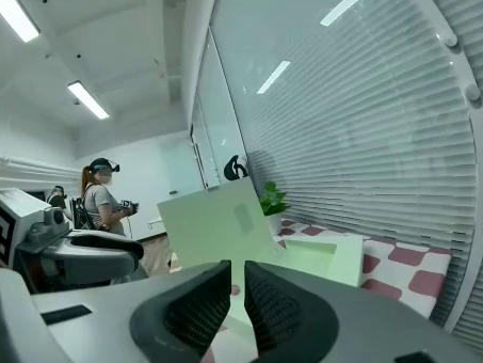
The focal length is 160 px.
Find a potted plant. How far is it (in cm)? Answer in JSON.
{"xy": [273, 205], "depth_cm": 62.9}
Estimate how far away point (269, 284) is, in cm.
7.7
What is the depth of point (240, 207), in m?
0.458
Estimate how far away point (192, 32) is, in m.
1.571
